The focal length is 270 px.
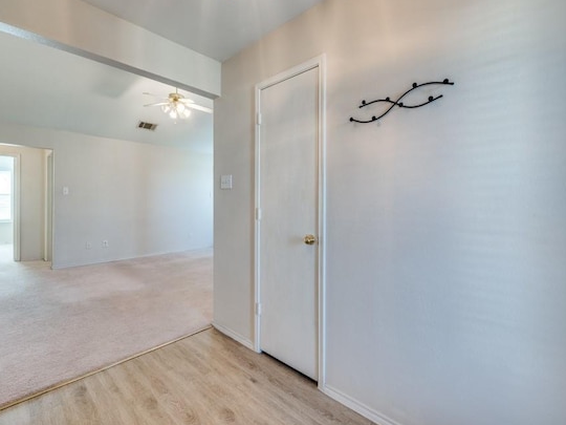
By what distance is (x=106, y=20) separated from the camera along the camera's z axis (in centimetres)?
170

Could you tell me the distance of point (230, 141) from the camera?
2.36 meters

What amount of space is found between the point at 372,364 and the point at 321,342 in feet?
1.08

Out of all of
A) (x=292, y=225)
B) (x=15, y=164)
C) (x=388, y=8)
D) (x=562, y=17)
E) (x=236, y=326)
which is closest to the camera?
(x=562, y=17)

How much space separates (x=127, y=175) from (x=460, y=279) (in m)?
5.84

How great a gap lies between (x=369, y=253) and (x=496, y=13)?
119 centimetres

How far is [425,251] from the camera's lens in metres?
1.37

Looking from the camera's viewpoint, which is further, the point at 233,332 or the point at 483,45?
the point at 233,332

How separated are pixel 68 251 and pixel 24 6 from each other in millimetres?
4432

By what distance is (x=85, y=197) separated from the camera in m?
4.83

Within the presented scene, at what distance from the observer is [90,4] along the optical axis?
5.32ft

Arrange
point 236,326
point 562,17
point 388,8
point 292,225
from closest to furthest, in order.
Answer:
point 562,17 < point 388,8 < point 292,225 < point 236,326

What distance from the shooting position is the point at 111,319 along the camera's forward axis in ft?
8.77

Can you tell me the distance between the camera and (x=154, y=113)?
4763 millimetres

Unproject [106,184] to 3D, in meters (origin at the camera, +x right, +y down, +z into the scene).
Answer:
(-3.45, -0.55, 5.10)

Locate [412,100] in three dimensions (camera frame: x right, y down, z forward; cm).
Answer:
(64, -56, 138)

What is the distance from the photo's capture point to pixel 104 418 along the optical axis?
1473 mm

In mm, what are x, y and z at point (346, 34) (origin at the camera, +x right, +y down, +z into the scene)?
(369, -1059, 1622)

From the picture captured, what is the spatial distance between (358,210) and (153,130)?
16.5 feet

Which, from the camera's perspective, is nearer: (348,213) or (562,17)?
(562,17)

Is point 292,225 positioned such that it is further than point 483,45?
Yes

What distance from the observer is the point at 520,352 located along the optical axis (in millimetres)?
1151

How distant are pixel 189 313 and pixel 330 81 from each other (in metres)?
2.59
